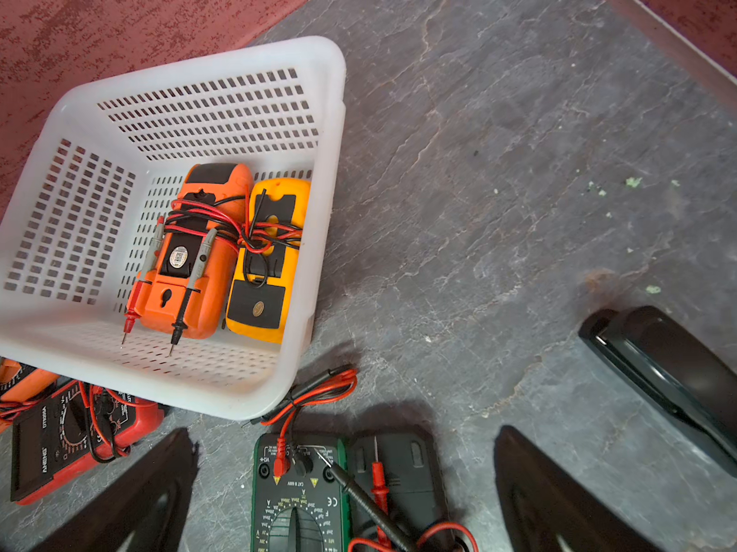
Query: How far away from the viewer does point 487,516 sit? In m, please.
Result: It's roughly 0.231 meters from the lens.
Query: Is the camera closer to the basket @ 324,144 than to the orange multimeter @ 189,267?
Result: yes
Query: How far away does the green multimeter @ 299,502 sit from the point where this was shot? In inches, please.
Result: About 9.4 inches from the camera.
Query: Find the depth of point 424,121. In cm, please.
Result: Somewhere near 31.7 centimeters.
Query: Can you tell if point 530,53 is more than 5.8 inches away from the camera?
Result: yes
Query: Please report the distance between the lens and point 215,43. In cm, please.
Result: Estimated at 42.3 centimeters.
